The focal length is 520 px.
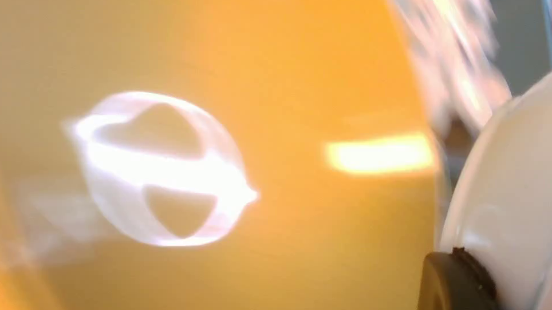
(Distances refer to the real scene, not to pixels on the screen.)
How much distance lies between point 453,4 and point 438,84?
76mm

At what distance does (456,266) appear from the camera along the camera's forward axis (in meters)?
0.106

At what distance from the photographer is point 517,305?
0.302 ft

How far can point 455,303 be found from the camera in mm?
95

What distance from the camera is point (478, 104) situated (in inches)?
19.11

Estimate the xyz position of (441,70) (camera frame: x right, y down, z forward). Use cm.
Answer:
(15.0, -7.6, 46.9)

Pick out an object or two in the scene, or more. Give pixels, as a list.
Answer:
- top yellow plate (254, 236)

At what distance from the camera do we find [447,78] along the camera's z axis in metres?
0.470

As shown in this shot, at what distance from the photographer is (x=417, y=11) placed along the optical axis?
0.451 meters

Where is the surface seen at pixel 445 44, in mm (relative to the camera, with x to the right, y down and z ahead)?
(153, -100, 470)

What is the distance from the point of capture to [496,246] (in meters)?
0.101

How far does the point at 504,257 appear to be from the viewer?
0.098m
